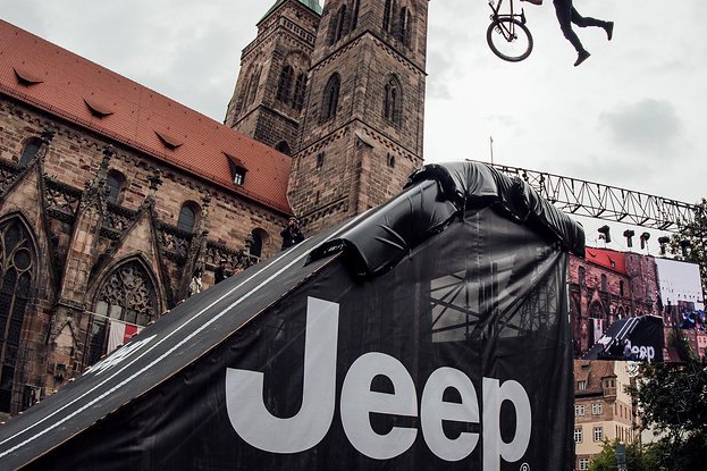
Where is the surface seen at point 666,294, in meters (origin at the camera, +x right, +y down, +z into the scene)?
(10.84, 2.04, 23.35)

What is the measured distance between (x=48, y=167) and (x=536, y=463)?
2655 cm

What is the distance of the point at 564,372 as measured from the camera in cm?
792

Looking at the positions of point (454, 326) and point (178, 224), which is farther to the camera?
point (178, 224)

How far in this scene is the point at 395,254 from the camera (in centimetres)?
639

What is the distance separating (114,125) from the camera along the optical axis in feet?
106

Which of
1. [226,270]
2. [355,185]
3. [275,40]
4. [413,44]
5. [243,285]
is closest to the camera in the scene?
[243,285]

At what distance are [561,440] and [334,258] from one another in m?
3.67

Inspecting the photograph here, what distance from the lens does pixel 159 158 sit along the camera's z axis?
31.9 meters

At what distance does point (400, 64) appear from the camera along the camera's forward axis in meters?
39.6

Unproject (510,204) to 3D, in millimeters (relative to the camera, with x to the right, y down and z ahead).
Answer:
(1794, -347, 7868)

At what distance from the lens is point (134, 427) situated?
14.8 ft

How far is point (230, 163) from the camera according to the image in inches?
1429

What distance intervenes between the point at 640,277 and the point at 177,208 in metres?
20.0

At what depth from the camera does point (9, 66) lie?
30807mm

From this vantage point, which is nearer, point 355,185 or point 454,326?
point 454,326

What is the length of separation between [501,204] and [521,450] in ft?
8.76

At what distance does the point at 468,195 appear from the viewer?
289 inches

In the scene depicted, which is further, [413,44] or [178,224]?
[413,44]

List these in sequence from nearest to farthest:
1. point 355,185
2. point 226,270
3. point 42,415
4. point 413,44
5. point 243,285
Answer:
point 42,415 → point 243,285 → point 226,270 → point 355,185 → point 413,44

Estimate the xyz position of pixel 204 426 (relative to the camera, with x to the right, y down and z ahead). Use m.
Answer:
(-1.03, 1.33, 4.83)

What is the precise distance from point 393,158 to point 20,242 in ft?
62.1

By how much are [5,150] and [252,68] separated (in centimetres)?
2487
